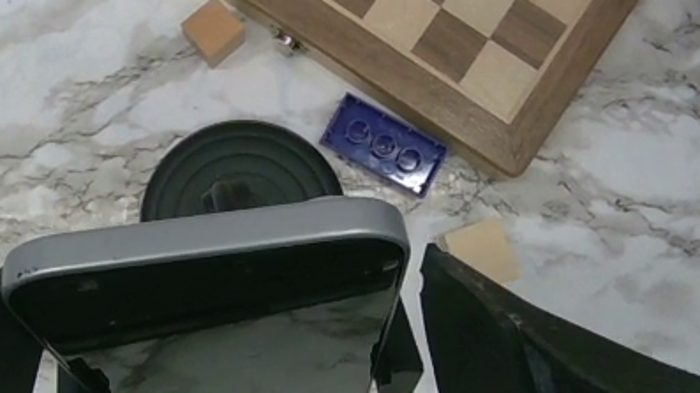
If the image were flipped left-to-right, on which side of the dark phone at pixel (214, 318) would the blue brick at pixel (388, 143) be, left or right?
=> left
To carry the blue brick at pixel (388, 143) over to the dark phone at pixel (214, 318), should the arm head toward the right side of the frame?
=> no
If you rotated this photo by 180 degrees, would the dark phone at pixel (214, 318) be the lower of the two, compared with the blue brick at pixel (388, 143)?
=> no
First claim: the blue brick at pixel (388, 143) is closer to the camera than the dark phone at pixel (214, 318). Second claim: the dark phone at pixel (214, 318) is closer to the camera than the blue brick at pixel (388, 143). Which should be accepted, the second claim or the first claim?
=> the second claim
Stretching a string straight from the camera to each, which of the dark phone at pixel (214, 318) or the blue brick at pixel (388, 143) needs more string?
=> the blue brick
